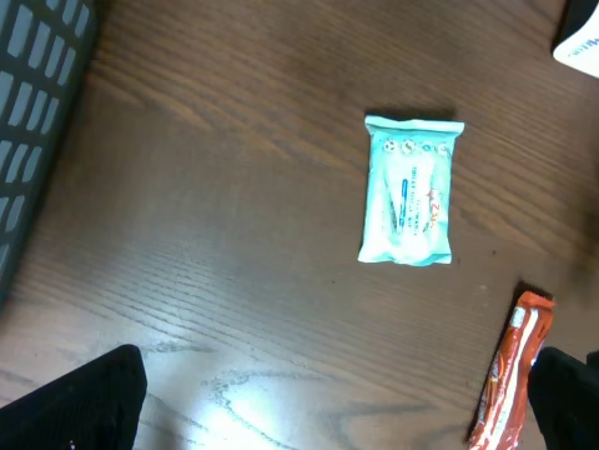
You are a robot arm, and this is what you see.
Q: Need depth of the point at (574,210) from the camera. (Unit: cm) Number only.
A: 39.7
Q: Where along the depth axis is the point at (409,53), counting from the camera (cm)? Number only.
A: 36.9
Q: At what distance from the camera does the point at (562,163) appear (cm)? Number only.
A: 39.2
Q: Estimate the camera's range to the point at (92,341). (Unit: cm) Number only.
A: 36.0
